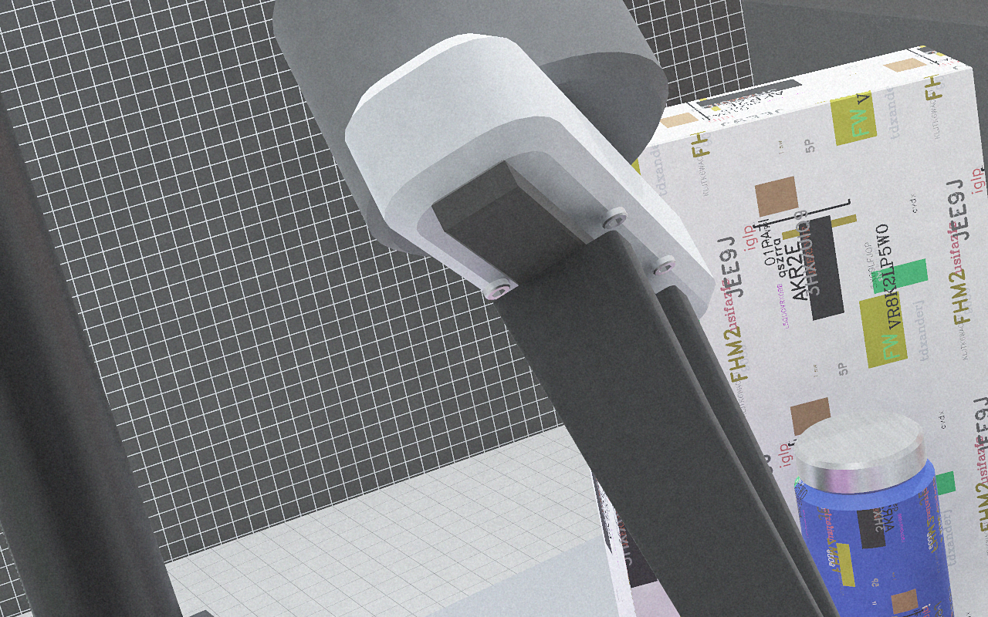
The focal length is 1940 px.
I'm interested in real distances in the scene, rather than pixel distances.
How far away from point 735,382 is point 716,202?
0.284 ft

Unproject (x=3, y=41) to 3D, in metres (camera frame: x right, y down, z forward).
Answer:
(-0.716, -0.390, 2.824)

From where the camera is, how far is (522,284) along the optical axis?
337 mm

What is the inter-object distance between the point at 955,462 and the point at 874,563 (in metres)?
0.116

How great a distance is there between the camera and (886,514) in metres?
0.816

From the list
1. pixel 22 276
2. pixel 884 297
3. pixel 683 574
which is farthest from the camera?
pixel 884 297

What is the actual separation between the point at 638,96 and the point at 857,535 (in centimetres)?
49.3

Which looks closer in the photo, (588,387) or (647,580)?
(588,387)

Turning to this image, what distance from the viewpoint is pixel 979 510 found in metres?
0.928

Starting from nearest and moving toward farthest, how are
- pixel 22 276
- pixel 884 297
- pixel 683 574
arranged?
pixel 683 574 < pixel 22 276 < pixel 884 297

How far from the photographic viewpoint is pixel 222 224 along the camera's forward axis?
3.014m

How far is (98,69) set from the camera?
2884 millimetres

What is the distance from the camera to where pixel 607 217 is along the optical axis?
0.342 m

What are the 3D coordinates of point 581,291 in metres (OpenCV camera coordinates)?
(0.015, -0.003, 0.333)

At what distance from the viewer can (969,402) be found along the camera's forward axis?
910mm

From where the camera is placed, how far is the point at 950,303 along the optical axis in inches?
35.13

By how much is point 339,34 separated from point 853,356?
572 millimetres

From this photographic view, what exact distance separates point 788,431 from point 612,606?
0.667 feet

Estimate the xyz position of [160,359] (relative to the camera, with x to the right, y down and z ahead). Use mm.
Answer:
(-522, 79, 3032)

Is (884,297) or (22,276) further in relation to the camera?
(884,297)

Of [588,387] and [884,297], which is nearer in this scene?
[588,387]

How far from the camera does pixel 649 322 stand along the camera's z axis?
329 mm

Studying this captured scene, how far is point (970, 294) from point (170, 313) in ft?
7.370
